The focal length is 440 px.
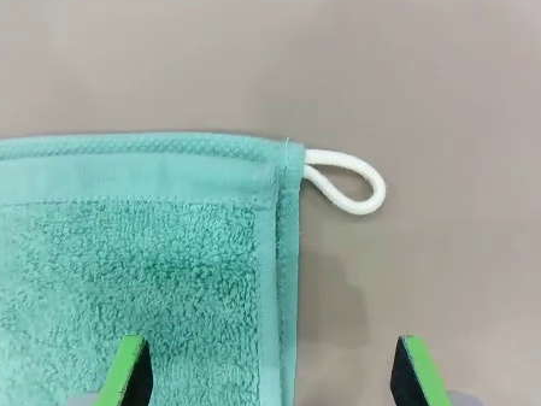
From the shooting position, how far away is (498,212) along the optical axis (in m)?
0.155

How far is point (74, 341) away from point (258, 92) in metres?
0.120

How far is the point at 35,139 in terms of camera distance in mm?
150

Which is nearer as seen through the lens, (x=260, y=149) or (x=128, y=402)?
(x=128, y=402)

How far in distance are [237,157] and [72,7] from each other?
0.090 m

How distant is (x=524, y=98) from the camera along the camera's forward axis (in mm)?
152

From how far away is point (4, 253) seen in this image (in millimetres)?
153

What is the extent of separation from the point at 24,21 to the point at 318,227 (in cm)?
14.4

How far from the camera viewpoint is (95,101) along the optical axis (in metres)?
0.150

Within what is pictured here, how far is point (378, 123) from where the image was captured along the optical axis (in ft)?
0.500

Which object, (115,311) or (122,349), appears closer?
(122,349)

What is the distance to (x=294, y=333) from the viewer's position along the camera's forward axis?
0.508 feet

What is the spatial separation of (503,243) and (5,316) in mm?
206

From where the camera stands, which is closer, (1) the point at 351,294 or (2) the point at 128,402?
(2) the point at 128,402

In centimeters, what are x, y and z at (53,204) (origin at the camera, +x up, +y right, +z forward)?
(0.0, -8.2, 15.1)

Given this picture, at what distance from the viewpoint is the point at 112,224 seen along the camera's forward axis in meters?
0.152

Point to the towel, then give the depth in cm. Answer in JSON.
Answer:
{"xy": [81, 275], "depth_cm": 15.3}

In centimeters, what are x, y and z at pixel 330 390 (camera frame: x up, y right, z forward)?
(-7.3, 2.4, 15.9)
